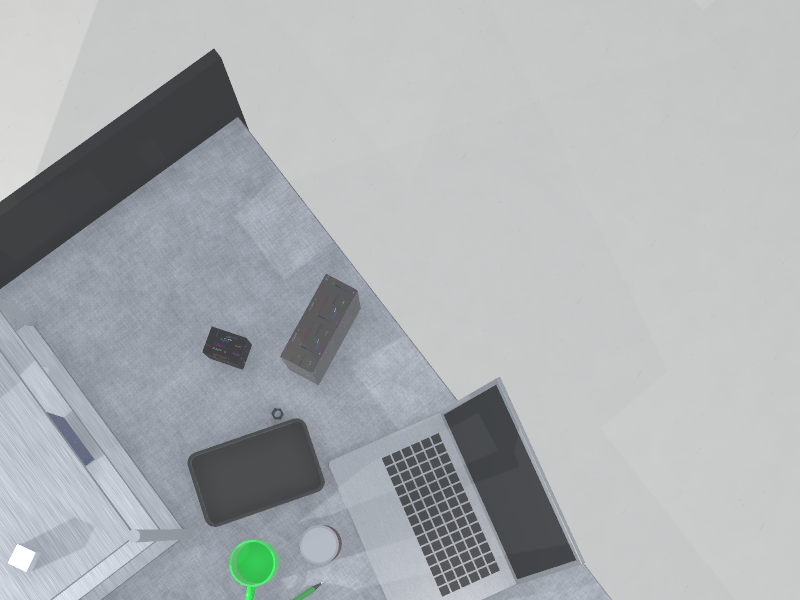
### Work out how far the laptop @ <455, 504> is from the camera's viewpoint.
about 8 feet

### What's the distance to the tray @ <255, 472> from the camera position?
about 8 feet

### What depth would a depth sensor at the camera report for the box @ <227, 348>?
about 8 feet

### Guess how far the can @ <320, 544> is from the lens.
about 7 feet

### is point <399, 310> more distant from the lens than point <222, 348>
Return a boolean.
true

